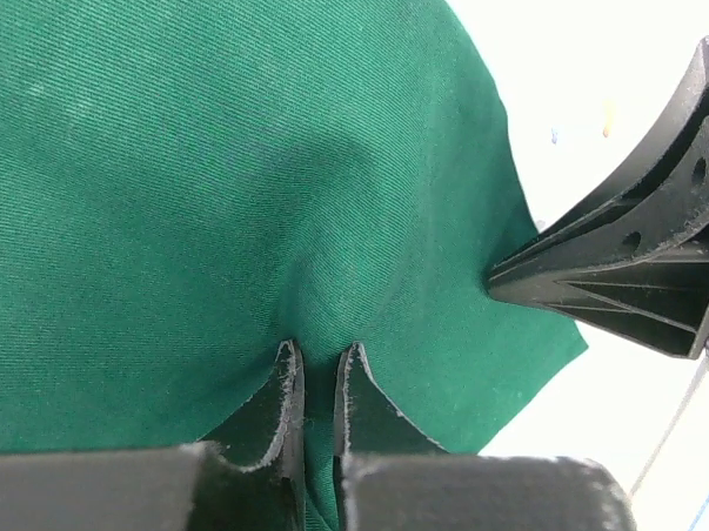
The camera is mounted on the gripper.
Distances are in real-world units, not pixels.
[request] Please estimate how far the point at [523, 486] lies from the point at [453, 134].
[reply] ~14.4 centimetres
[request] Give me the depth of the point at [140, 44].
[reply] ~10.1 centimetres
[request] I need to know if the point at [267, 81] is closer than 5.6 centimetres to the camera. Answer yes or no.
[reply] No
